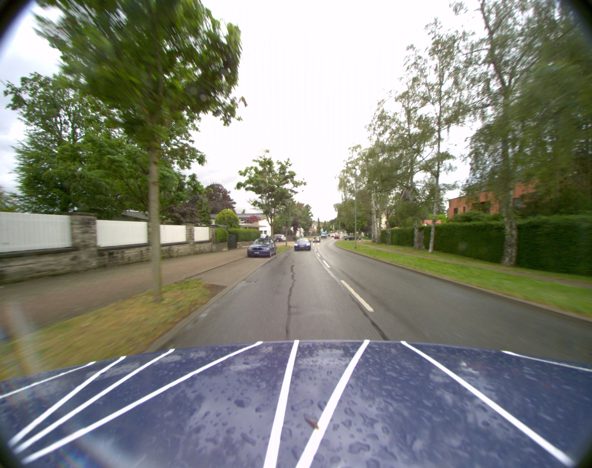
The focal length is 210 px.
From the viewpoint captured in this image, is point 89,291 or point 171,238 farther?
point 171,238

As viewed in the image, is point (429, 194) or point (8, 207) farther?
point (429, 194)

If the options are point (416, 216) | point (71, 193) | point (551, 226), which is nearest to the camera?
point (551, 226)

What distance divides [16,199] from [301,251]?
30200 millimetres

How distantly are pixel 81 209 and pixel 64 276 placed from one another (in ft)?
67.2

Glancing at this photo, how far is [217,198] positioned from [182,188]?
5075 centimetres

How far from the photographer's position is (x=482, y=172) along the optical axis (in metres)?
10.9

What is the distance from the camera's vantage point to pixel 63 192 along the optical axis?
77.2 feet

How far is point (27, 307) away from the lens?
441cm

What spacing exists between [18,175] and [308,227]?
46.9 m

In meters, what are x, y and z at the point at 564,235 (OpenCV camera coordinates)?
(13.06, -0.05, 10.14)

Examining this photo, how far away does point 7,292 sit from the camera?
5.18m

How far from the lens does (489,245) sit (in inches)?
566

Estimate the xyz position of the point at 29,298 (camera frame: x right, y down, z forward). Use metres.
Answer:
(-6.22, 1.44, 4.83)

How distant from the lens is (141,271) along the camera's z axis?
846 cm

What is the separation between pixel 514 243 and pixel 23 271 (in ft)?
65.5

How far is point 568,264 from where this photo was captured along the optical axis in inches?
397

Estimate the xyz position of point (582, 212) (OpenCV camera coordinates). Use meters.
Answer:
(15.54, -1.30, 11.32)

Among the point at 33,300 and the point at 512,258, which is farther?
the point at 512,258

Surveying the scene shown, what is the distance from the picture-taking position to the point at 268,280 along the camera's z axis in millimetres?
7950

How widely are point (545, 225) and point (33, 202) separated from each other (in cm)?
4223

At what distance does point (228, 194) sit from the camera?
225 feet

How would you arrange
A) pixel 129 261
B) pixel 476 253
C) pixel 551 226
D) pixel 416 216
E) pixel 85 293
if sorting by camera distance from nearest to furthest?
pixel 85 293, pixel 129 261, pixel 551 226, pixel 476 253, pixel 416 216
